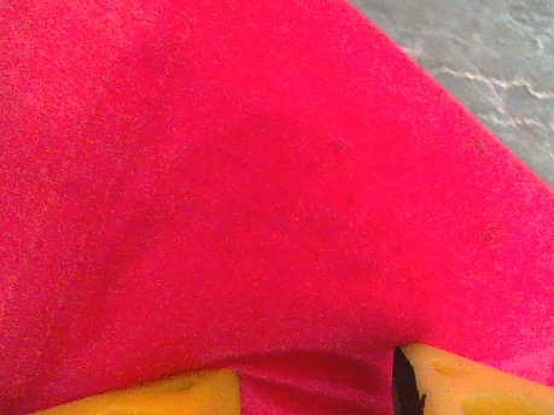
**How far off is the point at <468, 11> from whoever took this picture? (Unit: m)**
Close to 0.081 m.

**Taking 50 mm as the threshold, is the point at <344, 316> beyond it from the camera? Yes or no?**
Yes.

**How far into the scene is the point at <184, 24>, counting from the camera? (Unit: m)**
Depth: 0.073 m.

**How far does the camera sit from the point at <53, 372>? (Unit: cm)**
8.4 cm, roughly.

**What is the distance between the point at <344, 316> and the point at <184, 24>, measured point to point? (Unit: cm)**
Just about 5.9 cm.

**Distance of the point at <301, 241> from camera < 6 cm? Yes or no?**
No.

